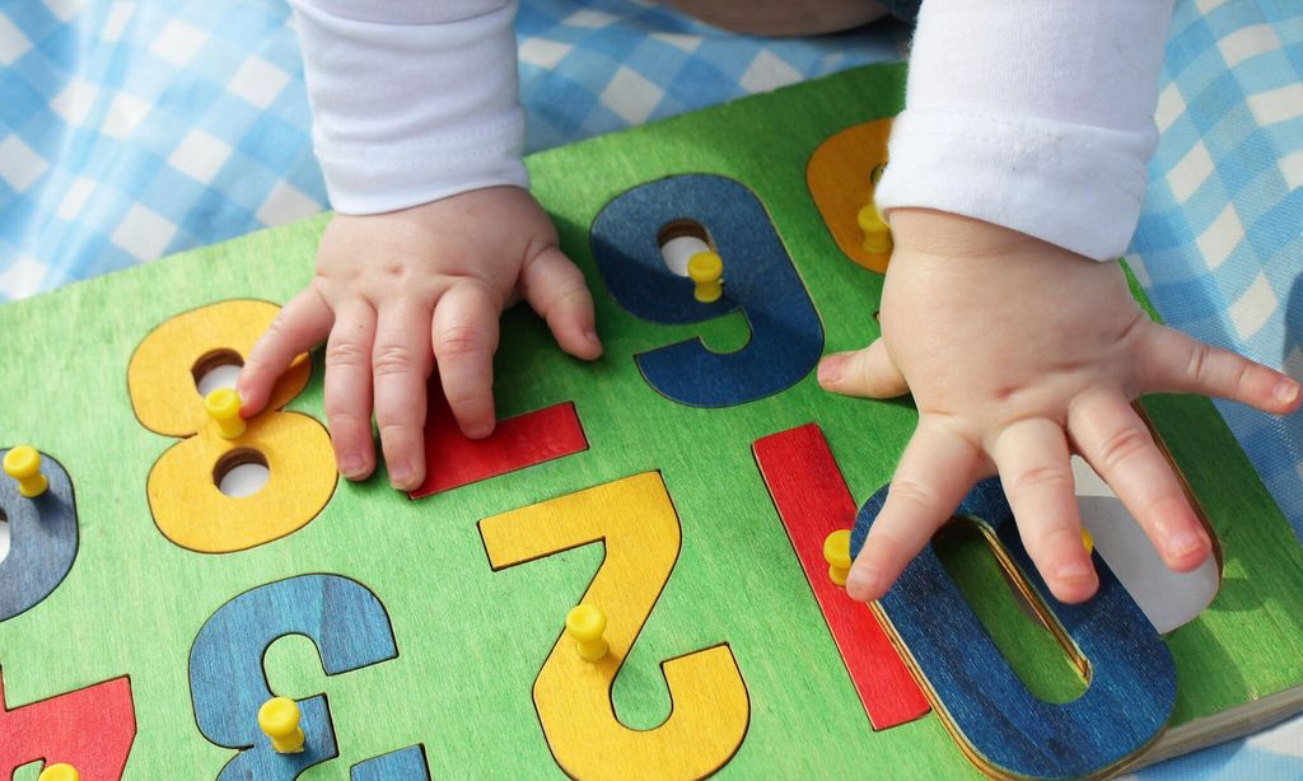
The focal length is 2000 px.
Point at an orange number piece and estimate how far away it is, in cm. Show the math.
Location: (218, 454)
Opposite edges: (183, 314), (262, 543)
Apparent size = sqrt((262 - 183)^2 + (543 - 314)^2) = 242 px
True size: about 5.3 cm
Distance = focal length * true size / apparent size = 2000 * 5.3 / 242 = 43.8 cm
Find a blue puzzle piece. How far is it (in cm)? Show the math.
Location: (743, 290)
Opposite edges: (634, 188), (784, 389)
Apparent size = sqrt((784 - 634)^2 + (389 - 188)^2) = 251 px
True size: about 5.7 cm
Distance = focal length * true size / apparent size = 2000 * 5.7 / 251 = 45.4 cm
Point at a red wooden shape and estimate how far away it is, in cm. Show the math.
Location: (807, 531)
Opposite edges: (780, 431), (896, 725)
Apparent size = sqrt((896 - 780)^2 + (725 - 431)^2) = 316 px
True size: about 6.5 cm
Distance = focal length * true size / apparent size = 2000 * 6.5 / 316 = 41.1 cm
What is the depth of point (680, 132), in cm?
48.8
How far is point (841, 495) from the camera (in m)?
0.419
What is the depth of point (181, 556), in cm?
41.9
